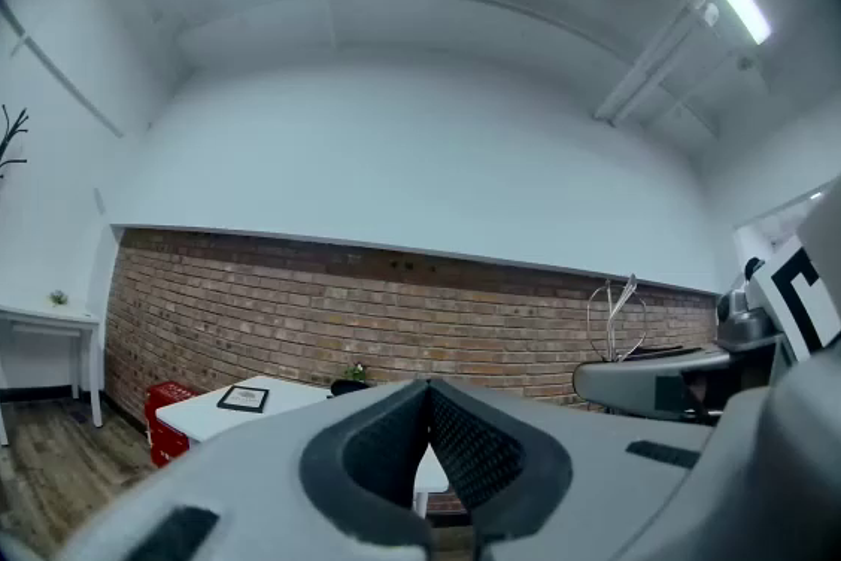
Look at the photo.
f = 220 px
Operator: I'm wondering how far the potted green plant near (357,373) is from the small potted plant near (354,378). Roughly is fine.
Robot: 25 millimeters
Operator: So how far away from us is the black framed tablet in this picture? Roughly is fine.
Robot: 595 millimeters
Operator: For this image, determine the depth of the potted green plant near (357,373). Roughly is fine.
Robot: 888 millimeters
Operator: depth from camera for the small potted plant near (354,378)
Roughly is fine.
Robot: 885 millimeters
